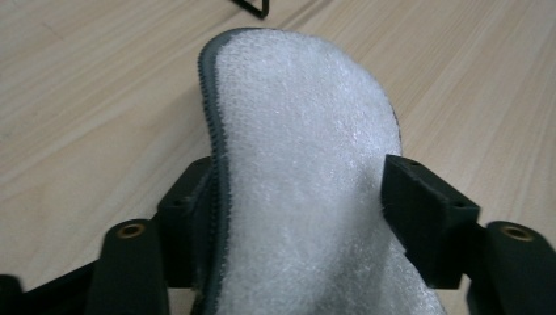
Between the spot at pixel (67,76) and the spot at pixel (421,32), what's closest to the camera?
Answer:
The spot at pixel (67,76).
Between the spot at pixel (96,64) and the spot at pixel (178,274), what's closest to the camera?
Answer:
The spot at pixel (178,274).
Between the spot at pixel (453,32) and the spot at pixel (264,196), what's closest to the camera?
Answer:
The spot at pixel (264,196).
Distance of the spot at pixel (481,74) from the lens?
Answer:
16.7 centimeters.
what's the real distance the spot at pixel (481,74) to the spot at pixel (421,32)
Answer:
4.4 centimeters.
Say how far the spot at pixel (453,32) is from the spot at pixel (67,76).
Answer:
22.5 centimeters.
